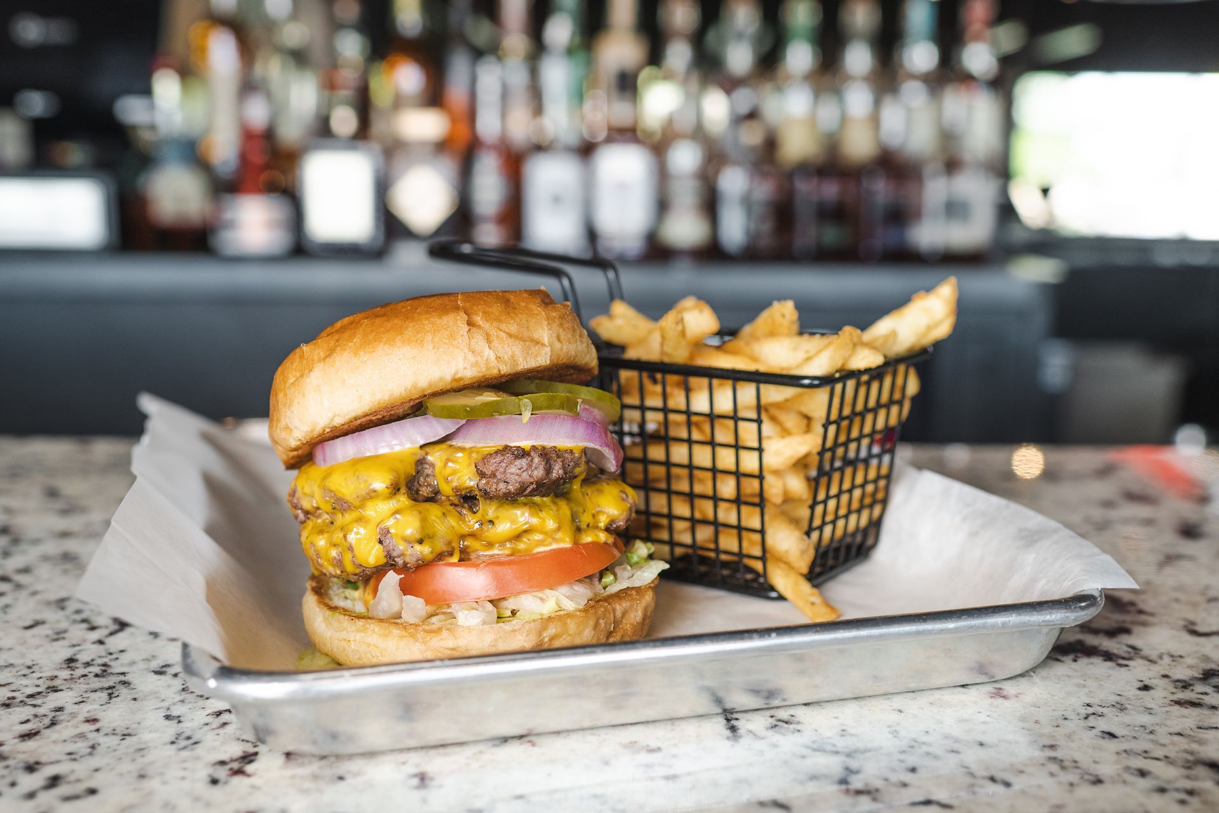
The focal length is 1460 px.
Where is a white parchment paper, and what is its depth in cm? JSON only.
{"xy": [259, 555], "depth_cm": 53.6}
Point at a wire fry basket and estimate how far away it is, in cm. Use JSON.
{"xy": [741, 451], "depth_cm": 51.2}
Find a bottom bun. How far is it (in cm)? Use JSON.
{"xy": [470, 640], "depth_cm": 43.2}
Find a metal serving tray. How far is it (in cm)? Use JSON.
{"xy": [635, 678], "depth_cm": 39.8}
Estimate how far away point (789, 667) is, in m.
0.411
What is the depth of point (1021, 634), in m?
0.426
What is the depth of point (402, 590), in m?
0.454
